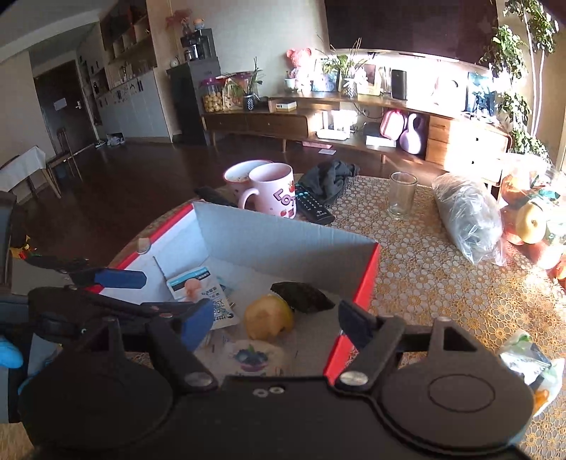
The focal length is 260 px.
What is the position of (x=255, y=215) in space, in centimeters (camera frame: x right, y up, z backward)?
(-2.9, 3.4, -34.2)

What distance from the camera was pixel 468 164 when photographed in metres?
1.217

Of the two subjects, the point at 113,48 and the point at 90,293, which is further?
the point at 113,48

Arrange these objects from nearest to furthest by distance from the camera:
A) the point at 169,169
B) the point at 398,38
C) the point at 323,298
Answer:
the point at 323,298 < the point at 398,38 < the point at 169,169

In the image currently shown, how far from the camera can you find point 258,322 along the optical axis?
26.8cm

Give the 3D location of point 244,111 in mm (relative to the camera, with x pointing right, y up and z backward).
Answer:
(-282, 1101, -2038)

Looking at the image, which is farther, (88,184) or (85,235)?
(88,184)

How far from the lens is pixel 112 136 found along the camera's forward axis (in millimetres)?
3856

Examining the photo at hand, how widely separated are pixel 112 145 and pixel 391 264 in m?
4.850

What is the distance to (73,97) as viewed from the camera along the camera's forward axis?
3.454 metres

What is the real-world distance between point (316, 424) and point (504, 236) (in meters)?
0.549

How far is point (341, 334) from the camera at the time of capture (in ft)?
0.640

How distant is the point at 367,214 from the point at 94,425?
516 millimetres

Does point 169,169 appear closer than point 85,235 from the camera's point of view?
No

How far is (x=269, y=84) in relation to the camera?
2059mm

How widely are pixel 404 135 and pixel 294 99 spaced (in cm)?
85.2

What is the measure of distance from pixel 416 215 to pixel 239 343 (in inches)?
16.44

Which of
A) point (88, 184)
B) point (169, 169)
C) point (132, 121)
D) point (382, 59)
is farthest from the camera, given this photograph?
point (132, 121)

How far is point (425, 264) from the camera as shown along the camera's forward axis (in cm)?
37.7

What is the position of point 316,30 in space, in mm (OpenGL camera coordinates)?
(295, 1598, -1512)

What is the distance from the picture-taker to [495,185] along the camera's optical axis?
3.682 ft

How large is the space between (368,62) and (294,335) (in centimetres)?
192.4

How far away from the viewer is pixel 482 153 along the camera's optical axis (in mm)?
1120
